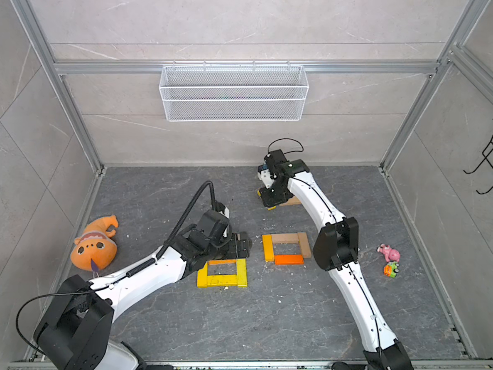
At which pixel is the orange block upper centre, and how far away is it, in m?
(286, 259), 0.966 m
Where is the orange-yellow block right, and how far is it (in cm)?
(269, 248), 98.4 cm
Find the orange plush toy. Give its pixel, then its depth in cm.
(95, 251), 88.4 cm
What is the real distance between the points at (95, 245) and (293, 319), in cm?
60.7
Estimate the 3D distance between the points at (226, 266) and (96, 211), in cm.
52.2
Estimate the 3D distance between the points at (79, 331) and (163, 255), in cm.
18.7
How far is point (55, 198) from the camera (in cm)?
97.5
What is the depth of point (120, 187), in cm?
116.7
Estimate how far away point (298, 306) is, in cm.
87.6
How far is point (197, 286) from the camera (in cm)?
90.5
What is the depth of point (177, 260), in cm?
58.7
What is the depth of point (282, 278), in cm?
92.2
